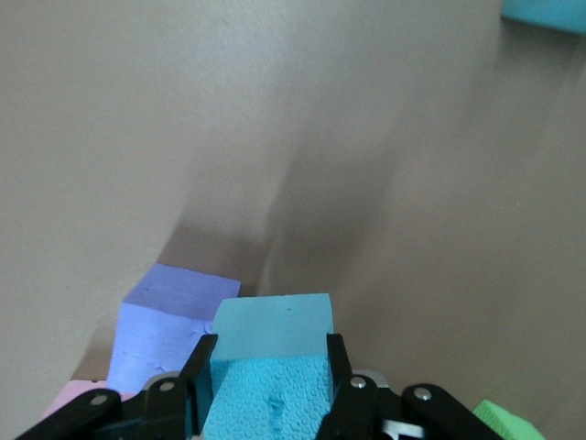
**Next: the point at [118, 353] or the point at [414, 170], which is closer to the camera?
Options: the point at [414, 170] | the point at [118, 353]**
the point at [118, 353]

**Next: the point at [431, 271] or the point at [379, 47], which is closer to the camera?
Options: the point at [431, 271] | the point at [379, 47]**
the point at [379, 47]

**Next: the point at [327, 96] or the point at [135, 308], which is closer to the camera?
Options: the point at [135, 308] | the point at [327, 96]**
the point at [135, 308]

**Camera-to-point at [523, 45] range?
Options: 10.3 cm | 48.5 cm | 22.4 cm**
22.4 cm

